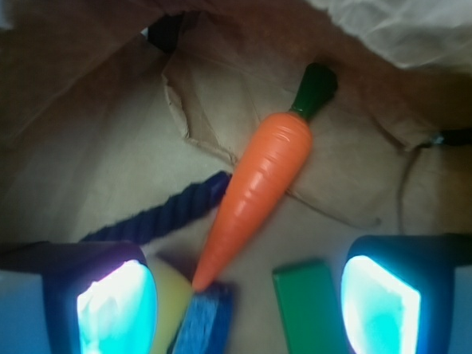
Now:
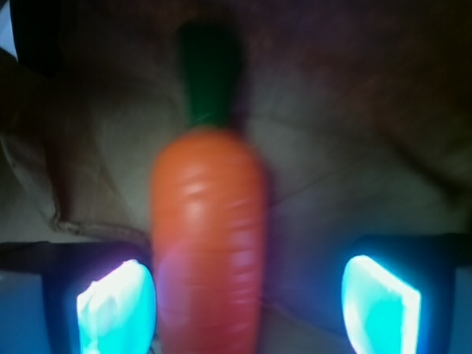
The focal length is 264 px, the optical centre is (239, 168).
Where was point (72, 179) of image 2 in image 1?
[190, 116]
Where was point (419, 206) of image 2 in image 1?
[375, 149]
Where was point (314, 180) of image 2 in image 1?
[320, 130]
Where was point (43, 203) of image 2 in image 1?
[182, 126]
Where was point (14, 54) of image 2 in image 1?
[144, 34]
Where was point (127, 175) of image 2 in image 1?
[216, 118]
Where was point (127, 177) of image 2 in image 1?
[216, 119]
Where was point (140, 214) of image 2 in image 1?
[224, 140]
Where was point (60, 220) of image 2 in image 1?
[189, 137]
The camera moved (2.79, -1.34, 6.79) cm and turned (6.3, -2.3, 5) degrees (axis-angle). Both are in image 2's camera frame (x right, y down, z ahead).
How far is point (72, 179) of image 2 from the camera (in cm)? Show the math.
Same point in image 1: (190, 116)
Lens distortion: too large to triangulate
Depth ~ 7.7 cm
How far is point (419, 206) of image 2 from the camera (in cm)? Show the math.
Same point in image 1: (375, 149)
Lens distortion: too large to triangulate
Depth ~ 7.9 cm
